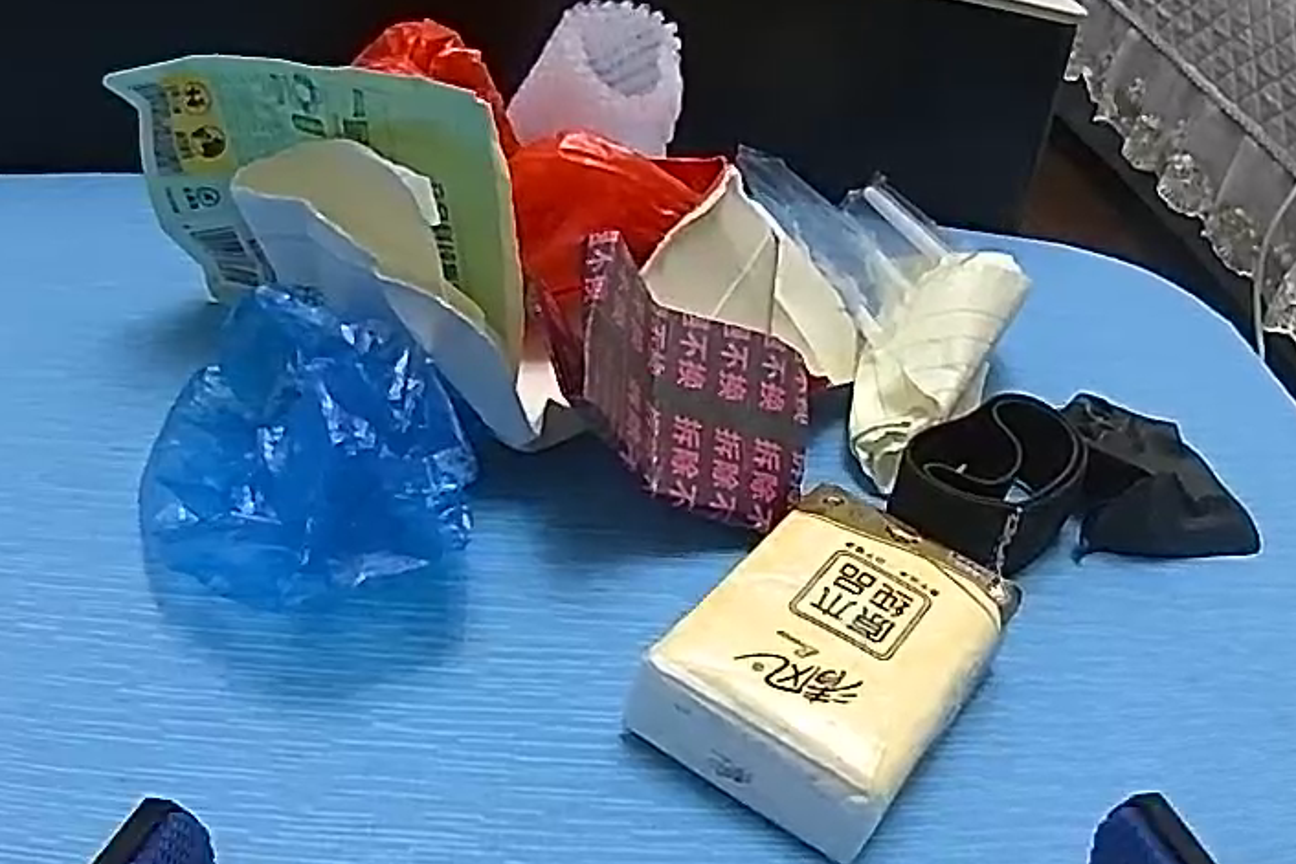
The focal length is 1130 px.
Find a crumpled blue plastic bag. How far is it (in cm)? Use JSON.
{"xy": [303, 454], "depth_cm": 21.1}
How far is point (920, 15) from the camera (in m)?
0.38
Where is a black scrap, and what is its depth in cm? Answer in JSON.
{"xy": [1166, 490], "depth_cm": 28.3}
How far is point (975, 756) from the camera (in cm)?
23.0
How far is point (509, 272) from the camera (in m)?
0.26
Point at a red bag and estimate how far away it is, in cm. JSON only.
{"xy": [588, 178], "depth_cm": 29.1}
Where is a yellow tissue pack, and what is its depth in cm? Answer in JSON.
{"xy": [826, 664], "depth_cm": 20.9}
